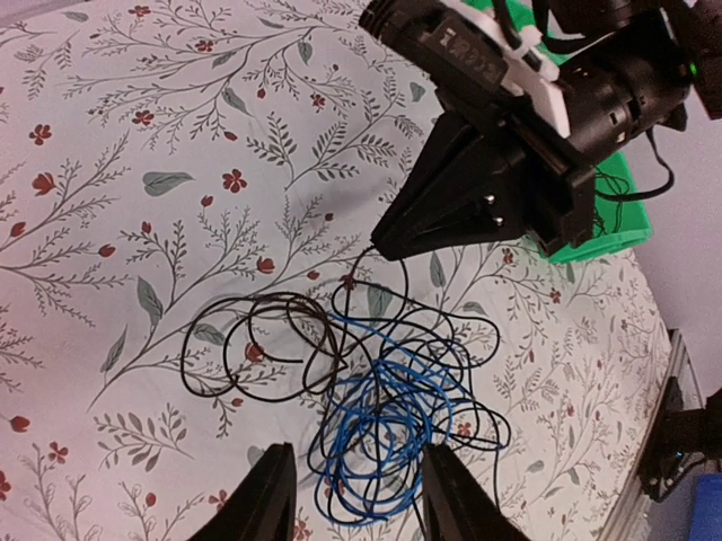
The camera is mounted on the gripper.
Operator: What's the depth to pixel column 335, row 289? Answer in mm. Answer in a sentence.
Robot: From the viewpoint of this photo, pixel column 335, row 289 is 246 mm away.
Operator: What's the spatial distance between pixel column 142, row 488 and pixel column 94, row 329? Answer in mm. Answer in a sentence.
Robot: Taking depth into account, pixel column 142, row 488 and pixel column 94, row 329 are 89 mm apart.
Operator: What's the spatial distance between pixel column 336, row 464 and pixel column 335, row 289? Answer in mm. Answer in a sentence.
Robot: As the crow flies, pixel column 336, row 464 to pixel column 335, row 289 is 110 mm.
Operator: is pixel column 122, row 55 closer than 90 mm to the camera
Robot: Nope.
Operator: Guess how far pixel column 519, row 197 is from the lens. Answer in mm. Answer in a sentence.
Robot: Looking through the camera, pixel column 519, row 197 is about 170 mm away.
Operator: If I'm looking through this camera, how far away is pixel column 142, row 488? Answer in mm. Answer in a sentence.
Robot: Looking through the camera, pixel column 142, row 488 is about 157 mm away.
